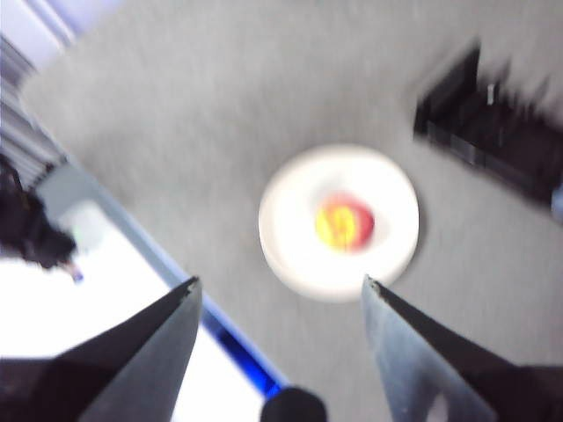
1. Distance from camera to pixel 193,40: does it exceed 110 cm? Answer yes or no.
No.
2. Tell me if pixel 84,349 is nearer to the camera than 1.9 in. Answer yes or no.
No.
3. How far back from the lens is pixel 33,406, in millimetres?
52 mm.
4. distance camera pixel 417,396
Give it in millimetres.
93 mm.
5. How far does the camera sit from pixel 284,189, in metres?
0.547 m.
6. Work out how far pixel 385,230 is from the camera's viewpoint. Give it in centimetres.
49.9 cm.
